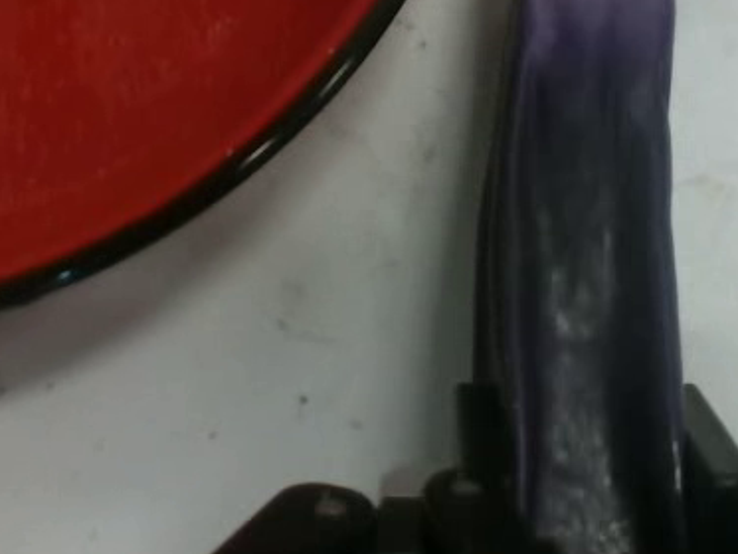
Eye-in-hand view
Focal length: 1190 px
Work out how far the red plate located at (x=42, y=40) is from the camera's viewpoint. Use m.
Approximately 0.241 m

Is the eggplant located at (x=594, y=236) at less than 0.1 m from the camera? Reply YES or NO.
NO

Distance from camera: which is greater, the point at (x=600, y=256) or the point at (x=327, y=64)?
The point at (x=327, y=64)

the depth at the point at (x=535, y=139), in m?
Approximately 0.182 m

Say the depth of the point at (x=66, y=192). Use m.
Approximately 0.233 m

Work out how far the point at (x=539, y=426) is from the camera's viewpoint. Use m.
Approximately 0.164 m

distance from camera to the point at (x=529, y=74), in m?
Approximately 0.186 m

